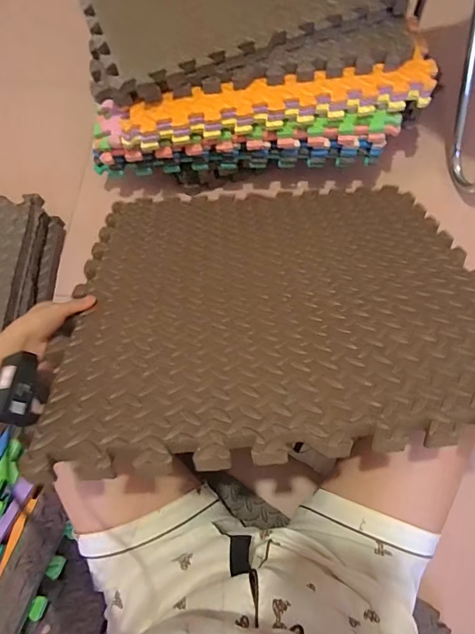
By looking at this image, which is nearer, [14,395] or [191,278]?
[14,395]

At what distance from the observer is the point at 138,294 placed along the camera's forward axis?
0.57 meters

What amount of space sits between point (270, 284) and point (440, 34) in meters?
0.99

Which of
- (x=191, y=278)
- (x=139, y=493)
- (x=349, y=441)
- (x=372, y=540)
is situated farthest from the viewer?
(x=191, y=278)

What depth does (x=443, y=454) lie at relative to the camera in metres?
0.46

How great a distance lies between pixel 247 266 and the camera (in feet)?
2.06

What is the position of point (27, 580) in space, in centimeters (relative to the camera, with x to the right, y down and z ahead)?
(-32.0, 40.5, 59.2)

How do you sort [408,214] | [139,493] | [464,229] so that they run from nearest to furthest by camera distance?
[139,493] < [408,214] < [464,229]

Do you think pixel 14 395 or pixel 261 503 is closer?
pixel 14 395

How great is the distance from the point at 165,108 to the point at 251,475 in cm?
71.8

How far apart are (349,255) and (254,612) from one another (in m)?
0.51

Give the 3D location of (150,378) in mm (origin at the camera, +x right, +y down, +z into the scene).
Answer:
(-98, 72, 448)

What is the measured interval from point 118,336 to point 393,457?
0.39 m

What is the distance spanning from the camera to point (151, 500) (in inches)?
20.03

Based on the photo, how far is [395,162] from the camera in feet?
3.15

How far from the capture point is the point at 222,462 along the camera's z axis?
37.2cm

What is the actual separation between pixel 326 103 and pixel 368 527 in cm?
76.2

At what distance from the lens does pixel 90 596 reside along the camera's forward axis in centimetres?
63.4

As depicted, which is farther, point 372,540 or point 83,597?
point 83,597

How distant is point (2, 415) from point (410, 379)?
0.42 metres

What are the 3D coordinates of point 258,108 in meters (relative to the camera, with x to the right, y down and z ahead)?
(0.045, -0.401, 0.779)

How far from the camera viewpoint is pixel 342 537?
0.47 metres

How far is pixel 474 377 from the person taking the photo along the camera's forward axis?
0.41m
